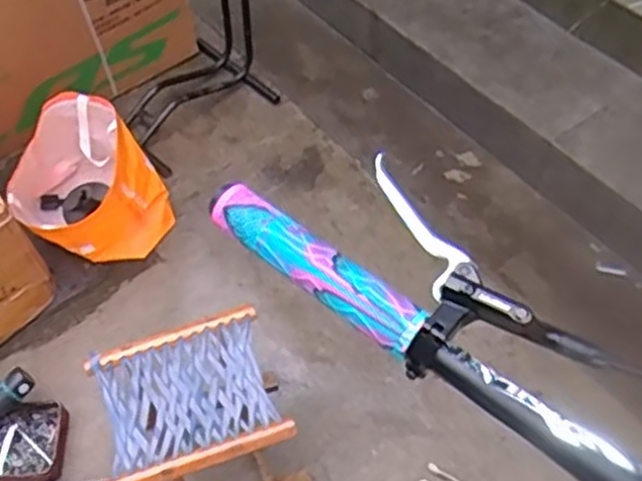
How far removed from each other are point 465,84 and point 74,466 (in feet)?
3.981

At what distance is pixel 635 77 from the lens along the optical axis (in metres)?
1.788

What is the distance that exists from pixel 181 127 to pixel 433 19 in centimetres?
68.1

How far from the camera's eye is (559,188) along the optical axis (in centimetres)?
172.8

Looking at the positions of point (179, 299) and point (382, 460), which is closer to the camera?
point (382, 460)

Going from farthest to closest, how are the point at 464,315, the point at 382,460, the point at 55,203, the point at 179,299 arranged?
the point at 55,203 > the point at 179,299 > the point at 382,460 > the point at 464,315

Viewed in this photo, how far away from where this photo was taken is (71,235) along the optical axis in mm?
1630

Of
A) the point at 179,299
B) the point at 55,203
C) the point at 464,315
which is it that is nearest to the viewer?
the point at 464,315

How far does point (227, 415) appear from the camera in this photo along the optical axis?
4.070 feet

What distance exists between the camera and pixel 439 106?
1.952 m

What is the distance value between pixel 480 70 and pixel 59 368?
1167mm

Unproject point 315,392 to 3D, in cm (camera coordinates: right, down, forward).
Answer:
(-1.0, 30.3, 154.9)

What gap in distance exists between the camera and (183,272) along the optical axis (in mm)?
1697

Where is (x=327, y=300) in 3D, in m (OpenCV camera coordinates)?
(0.004, 0.038, 0.493)

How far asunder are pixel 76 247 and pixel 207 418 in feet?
1.970

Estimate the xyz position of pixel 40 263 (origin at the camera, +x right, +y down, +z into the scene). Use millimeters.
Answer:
(-601, 49, 1639)

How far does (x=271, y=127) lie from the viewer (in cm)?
190.7

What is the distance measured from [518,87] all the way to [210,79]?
771 mm

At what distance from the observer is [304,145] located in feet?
6.089

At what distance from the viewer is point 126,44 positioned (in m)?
1.912

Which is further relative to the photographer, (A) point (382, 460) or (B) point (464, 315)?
(A) point (382, 460)

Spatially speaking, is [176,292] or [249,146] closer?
[176,292]

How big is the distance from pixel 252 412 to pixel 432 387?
43.4 cm
